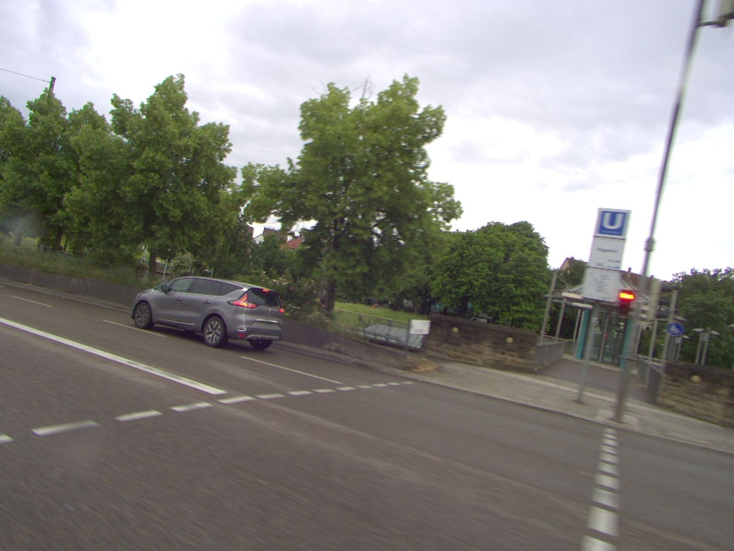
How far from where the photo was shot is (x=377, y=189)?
12.7 meters

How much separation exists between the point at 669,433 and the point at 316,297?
35.6 ft

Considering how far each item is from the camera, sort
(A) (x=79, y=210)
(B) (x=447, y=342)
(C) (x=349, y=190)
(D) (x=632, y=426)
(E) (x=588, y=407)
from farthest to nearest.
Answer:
(A) (x=79, y=210) > (B) (x=447, y=342) > (C) (x=349, y=190) > (E) (x=588, y=407) > (D) (x=632, y=426)

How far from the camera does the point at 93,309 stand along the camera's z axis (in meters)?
17.2

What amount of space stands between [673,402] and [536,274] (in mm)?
58400

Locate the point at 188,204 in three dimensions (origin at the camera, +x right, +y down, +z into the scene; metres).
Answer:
(-7.45, -2.86, 18.66)

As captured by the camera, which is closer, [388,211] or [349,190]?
[349,190]

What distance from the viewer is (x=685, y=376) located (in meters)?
13.8

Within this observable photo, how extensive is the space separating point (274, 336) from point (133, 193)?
1111 cm

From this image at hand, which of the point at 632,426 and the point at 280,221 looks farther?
the point at 280,221

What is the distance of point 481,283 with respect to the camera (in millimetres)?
69446

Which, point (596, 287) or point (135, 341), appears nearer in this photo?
point (135, 341)

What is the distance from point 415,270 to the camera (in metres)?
15.3

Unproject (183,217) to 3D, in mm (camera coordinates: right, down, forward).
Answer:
(-7952, -2412, 19348)

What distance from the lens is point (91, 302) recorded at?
734 inches

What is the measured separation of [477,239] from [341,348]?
67368 millimetres

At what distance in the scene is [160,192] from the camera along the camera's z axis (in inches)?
717

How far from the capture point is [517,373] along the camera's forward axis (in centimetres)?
1534

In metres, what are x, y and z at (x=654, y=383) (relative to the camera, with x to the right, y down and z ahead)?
(10.70, 3.87, 17.28)

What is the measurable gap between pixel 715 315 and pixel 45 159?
74.1 m

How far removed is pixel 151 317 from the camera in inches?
476

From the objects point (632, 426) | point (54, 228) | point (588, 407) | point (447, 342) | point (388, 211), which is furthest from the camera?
point (54, 228)

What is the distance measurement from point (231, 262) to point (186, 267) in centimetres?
4449
